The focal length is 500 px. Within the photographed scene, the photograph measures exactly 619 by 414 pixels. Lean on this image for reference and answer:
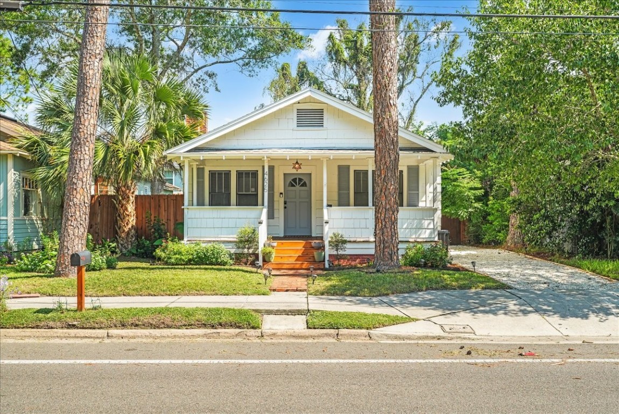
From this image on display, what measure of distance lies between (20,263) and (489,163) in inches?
542

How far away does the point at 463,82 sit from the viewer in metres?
14.9

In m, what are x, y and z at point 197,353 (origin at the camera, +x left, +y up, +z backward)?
(1.47, -1.91, -6.55)

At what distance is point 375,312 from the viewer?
8.70 metres

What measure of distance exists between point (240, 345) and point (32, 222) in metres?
14.1

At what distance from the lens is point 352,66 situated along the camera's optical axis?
116 feet

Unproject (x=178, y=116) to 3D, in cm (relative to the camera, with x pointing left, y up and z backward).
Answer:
(443, 306, -1705)

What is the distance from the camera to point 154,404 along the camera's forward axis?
466 cm

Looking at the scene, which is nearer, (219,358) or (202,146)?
(219,358)

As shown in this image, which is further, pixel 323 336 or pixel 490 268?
pixel 490 268

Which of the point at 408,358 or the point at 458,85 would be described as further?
the point at 458,85

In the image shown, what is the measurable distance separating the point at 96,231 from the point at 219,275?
7.52 metres

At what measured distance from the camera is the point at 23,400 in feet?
15.5

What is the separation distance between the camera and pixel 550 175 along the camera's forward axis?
13852 millimetres

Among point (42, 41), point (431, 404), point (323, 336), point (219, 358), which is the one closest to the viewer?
point (431, 404)

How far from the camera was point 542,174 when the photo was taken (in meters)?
13.8

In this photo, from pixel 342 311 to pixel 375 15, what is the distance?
7.56 metres

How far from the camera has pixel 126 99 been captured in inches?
612

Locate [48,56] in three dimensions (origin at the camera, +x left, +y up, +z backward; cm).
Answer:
(1347, 777, -2592)

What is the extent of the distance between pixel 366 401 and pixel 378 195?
8131 mm

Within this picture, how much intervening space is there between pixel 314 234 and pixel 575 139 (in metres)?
8.91

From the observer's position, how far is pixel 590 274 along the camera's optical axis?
44.1 ft

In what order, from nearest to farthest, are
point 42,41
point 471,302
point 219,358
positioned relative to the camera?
point 219,358 → point 471,302 → point 42,41
